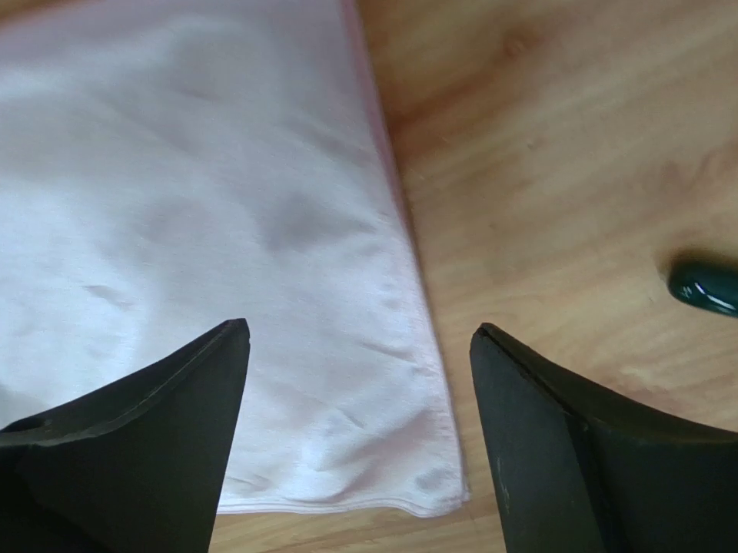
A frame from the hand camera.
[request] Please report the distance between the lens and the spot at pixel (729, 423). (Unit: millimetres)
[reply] Its depth is about 197 mm.
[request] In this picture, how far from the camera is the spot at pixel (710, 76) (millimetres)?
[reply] Roughly 124 mm from the viewpoint.
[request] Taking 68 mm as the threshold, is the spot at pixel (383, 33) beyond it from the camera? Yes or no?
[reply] Yes
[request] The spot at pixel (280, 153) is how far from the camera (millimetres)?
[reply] Estimated at 145 mm.
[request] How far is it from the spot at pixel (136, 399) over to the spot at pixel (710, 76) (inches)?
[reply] They're about 5.9 in apart.
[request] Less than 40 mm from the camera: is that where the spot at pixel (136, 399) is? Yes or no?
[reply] No
